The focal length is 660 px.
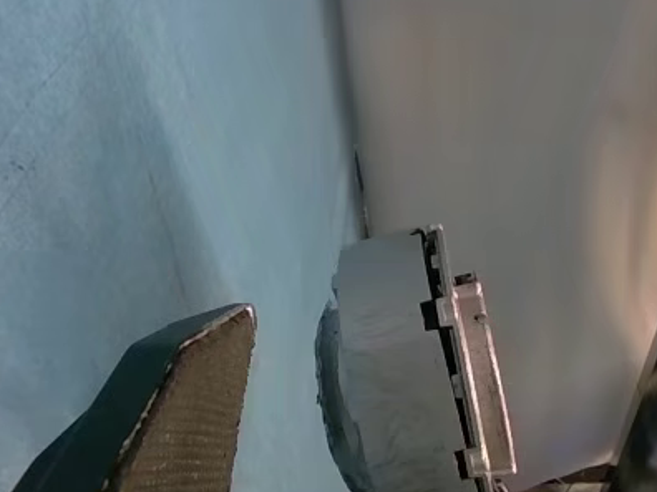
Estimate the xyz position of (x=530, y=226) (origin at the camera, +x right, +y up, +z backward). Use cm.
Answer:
(25.3, 2.4, -79.8)

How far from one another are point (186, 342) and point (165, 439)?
0.045 ft

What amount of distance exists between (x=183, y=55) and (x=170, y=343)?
0.211 m

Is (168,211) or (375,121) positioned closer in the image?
(168,211)

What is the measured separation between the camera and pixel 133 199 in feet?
0.732

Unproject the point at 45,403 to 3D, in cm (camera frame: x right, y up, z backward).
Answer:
(-6.9, -3.9, -17.0)

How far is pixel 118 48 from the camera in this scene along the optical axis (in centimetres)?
21.7

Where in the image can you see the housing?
(399, 398)

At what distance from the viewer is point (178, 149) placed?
10.45 inches

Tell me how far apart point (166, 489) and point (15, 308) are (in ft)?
0.331

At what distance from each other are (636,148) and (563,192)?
0.100m

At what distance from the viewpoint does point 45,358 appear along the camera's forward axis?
0.171 m

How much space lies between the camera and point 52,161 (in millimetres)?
177

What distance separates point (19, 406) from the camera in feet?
0.525

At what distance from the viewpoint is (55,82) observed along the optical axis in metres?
0.178

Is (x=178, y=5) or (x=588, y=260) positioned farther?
(x=588, y=260)

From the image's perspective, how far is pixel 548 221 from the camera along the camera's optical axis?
792 mm

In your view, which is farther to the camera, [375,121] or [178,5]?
[375,121]
